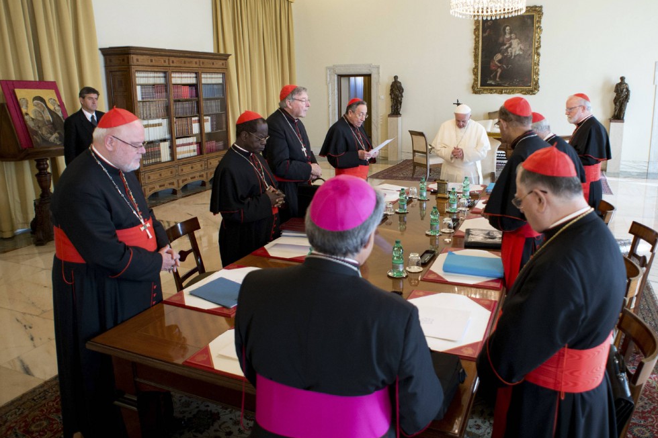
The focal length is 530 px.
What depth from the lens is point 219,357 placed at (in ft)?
6.17

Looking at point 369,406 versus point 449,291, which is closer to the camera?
point 369,406

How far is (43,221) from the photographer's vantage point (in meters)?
6.11

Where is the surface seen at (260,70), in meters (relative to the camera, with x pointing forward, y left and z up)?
(11.11, 1.45, 3.13)

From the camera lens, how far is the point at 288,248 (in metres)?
3.13

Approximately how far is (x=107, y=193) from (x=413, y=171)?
8.27m

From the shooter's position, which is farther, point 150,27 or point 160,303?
point 150,27

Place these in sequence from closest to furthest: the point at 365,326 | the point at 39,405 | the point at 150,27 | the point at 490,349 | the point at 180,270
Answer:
the point at 365,326 → the point at 490,349 → the point at 39,405 → the point at 180,270 → the point at 150,27

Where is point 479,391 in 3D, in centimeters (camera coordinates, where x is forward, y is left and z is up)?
(287, -82, -94)

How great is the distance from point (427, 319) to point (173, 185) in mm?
7097

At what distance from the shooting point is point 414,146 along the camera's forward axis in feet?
33.3

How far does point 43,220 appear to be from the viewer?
20.0ft

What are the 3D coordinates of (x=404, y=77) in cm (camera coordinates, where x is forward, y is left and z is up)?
(1169, -169, 315)

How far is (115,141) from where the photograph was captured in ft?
7.72

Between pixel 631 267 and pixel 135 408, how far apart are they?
2.29 meters

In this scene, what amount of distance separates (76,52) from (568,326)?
737cm

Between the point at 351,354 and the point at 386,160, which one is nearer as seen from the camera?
the point at 351,354

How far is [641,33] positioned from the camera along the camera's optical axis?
383 inches

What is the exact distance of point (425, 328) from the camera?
2032 mm

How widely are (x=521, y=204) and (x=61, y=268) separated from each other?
1.98 metres

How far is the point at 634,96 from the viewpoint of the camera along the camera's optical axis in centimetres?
999

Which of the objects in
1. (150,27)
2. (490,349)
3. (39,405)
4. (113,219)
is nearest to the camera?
(490,349)

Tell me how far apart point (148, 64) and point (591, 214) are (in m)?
7.34
